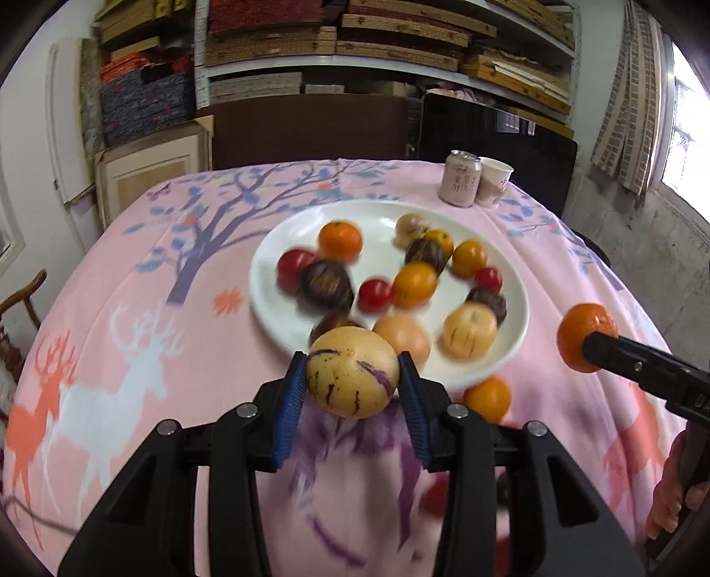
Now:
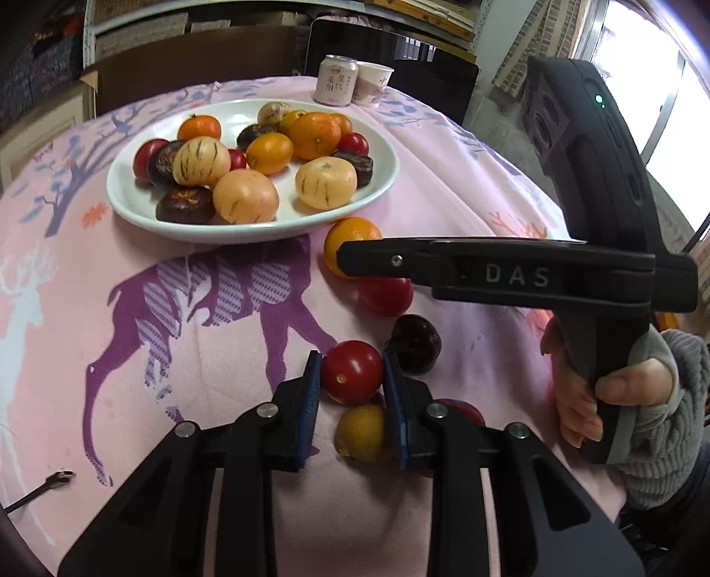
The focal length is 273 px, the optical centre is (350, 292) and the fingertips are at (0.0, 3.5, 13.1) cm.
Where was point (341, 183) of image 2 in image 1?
[486, 336]
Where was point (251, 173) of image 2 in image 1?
[405, 318]
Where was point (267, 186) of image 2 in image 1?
[420, 336]
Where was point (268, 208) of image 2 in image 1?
[420, 359]
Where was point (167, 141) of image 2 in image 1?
[314, 255]
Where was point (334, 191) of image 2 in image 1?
[479, 344]
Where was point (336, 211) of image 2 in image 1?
[478, 365]
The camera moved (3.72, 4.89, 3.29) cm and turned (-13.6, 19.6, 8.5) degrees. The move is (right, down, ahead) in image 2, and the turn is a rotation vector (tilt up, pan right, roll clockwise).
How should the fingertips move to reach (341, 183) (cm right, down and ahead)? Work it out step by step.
Match in image 1: (486, 336)
Lens distortion: too large to triangulate
Depth ~ 16.9 cm
Right of the camera ~ -0.6 cm
Down from the camera ~ -7.2 cm
From the fingertips = (right, down, depth) - fingertips = (-0.6, -7.2, 16.9) - (0.0, 3.5, 13.1) = (-0.6, -10.7, 3.8) cm
If I closed now, would that point be between the fingertips? no
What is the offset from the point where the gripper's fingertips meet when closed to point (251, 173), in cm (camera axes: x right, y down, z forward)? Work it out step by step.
Match in image 1: (405, 318)
Lens distortion: too large to triangulate
Depth ~ 14.8 cm
Right of the camera ~ -6.1 cm
Down from the camera ~ -7.3 cm
From the fingertips = (right, down, depth) - fingertips = (-6.1, -7.3, 14.8) - (0.0, 3.5, 13.1) = (-6.1, -10.8, 1.7) cm
If I closed now, would that point be between the fingertips? no
